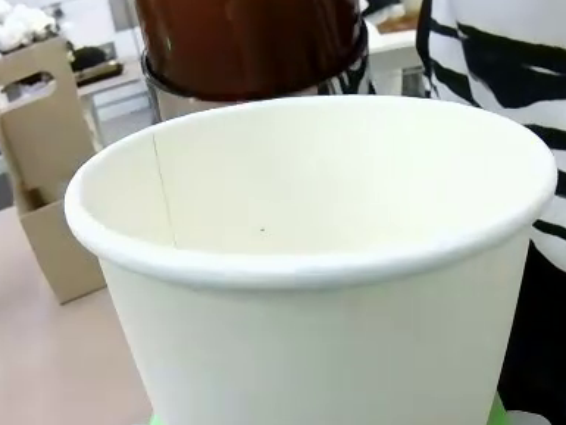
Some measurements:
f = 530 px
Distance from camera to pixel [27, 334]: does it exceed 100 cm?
no
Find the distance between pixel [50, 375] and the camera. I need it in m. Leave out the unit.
0.362
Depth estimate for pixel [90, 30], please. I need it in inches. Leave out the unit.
221.1
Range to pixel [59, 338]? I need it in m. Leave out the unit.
0.407
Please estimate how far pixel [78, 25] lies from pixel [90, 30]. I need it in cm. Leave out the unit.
15.0
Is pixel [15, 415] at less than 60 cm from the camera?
yes
